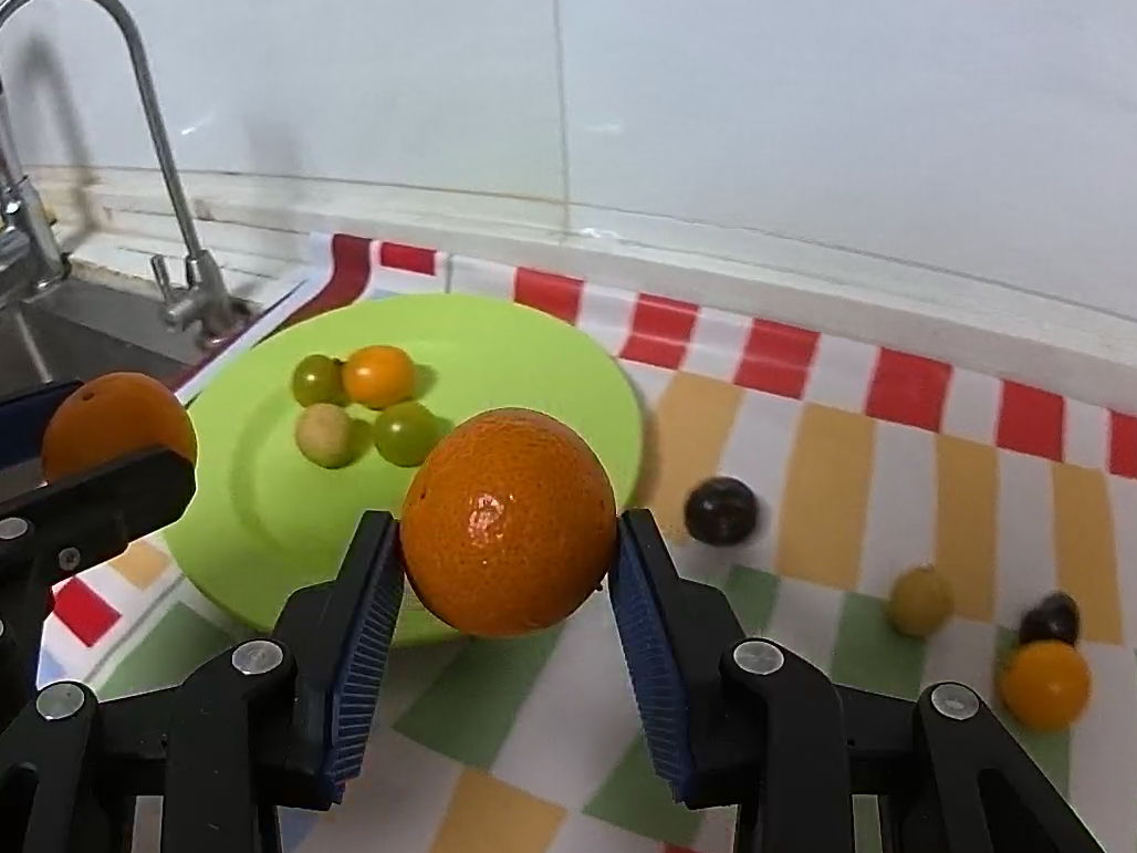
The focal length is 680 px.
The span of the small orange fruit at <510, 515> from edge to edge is 4 cm.
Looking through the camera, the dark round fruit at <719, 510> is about 24 cm away.
